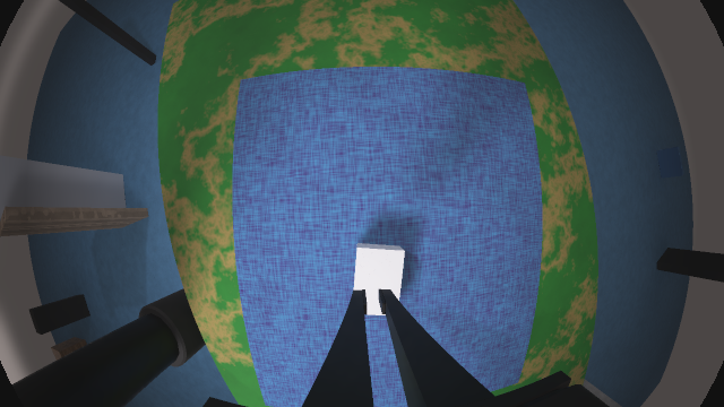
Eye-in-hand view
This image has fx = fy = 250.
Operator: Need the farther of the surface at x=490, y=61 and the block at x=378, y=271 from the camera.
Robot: the surface at x=490, y=61
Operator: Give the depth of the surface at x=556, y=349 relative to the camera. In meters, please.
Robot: 0.23 meters
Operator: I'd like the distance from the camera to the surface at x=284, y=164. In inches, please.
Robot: 9 inches
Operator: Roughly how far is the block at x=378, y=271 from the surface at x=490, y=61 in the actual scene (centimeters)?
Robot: 27 centimeters
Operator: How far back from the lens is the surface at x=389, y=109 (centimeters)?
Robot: 23 centimeters
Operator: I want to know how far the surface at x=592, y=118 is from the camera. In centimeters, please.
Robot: 103 centimeters
